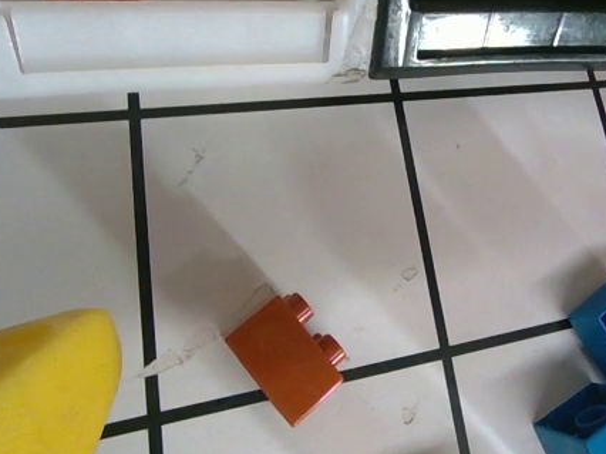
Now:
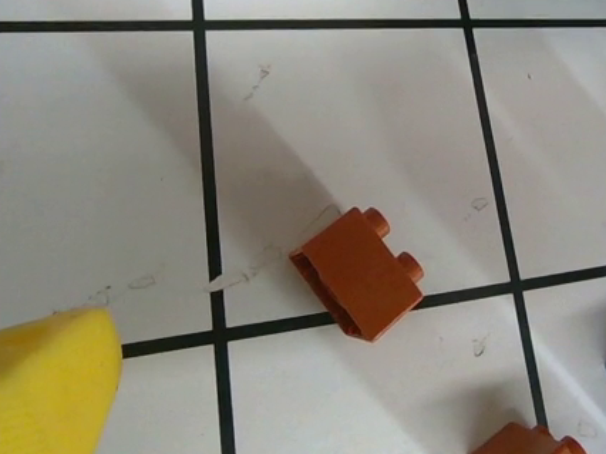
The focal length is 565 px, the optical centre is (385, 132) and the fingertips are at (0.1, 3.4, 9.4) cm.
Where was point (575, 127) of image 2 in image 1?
[503, 192]
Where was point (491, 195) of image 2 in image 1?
[421, 264]
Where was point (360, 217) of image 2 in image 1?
[282, 304]
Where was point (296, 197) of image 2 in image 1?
[230, 277]
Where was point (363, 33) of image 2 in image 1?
[295, 112]
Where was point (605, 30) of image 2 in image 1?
[532, 96]
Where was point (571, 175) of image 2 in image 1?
[498, 240]
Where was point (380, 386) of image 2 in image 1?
out of view
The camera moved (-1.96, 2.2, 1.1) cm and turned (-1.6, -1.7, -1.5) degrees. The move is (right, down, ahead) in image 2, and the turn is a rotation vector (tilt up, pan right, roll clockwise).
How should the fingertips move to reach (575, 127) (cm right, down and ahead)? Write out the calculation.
Same point in image 1: (503, 192)
Lens distortion: small
Without the rotation = (503, 192) rotated by (1.6, 1.7, 1.5) degrees = (519, 180)
Shift in x = 519 - 575 = -56 px
Pixels from centre = 519 - 385 = 134 px
Depth = (focal length × move right - pixels from centre × move ahead) / shift = (565 × (-1.96) - 134 × 1.1) / (-56) = (-1107.4 - 147.4) / (-56) = -1254.8 / (-56) = 22.4 cm
Right of the camera = (x - centre x) × depth / focal length = (575 - 385) × 22.4 / 565 = 7.5 cm
Down from the camera = (y - centre y) × depth / focal length = (127 - 132) × 22.4 / 565 = -0.2 cm
From the fingertips = (right, down, depth) - fingertips = (7.5, -0.2, 22.4) - (0.1, 3.4, 9.4) = (7.4, -3.6, 13.0) cm
Between the fingers? no
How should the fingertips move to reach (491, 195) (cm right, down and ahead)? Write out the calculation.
Same point in image 1: (421, 264)
Lens distortion: small
Without the rotation = (421, 264) rotated by (1.6, 1.7, 1.5) degrees = (434, 249)
Shift in x = 434 - 491 = -57 px
Pixels from centre = 434 - 385 = 49 px
Depth = (focal length × move right - pixels from centre × move ahead) / shift = (565 × (-1.96) - 49 × 1.1) / (-57) = (-1107.4 - 53.9) / (-57) = -1161.3 / (-57) = 20.4 cm
Right of the camera = (x - centre x) × depth / focal length = (491 - 385) × 20.4 / 565 = 3.8 cm
Down from the camera = (y - centre y) × depth / focal length = (195 - 132) × 20.4 / 565 = 2.3 cm
From the fingertips = (right, down, depth) - fingertips = (3.8, 2.3, 20.4) - (0.1, 3.4, 9.4) = (3.7, -1.1, 11.0) cm
Between the fingers? no
